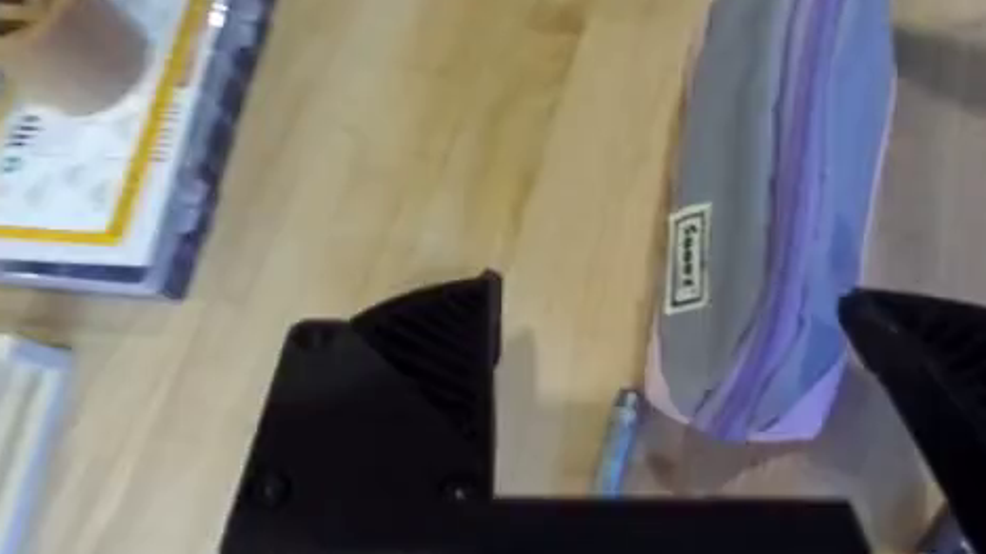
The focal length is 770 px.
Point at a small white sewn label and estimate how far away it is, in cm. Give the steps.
Location: (689, 220)
Edges: (686, 311), (689, 208)
Apparent span = √((689 − 686)² + (311 − 208)²) = 103 px
Actual span ≈ 4.0 cm
Depth = focal length × actual span / apparent span = 770 × 4.0 / 103 = 29.9 cm
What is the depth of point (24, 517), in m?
0.34
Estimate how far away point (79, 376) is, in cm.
36.6
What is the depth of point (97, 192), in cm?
36.0
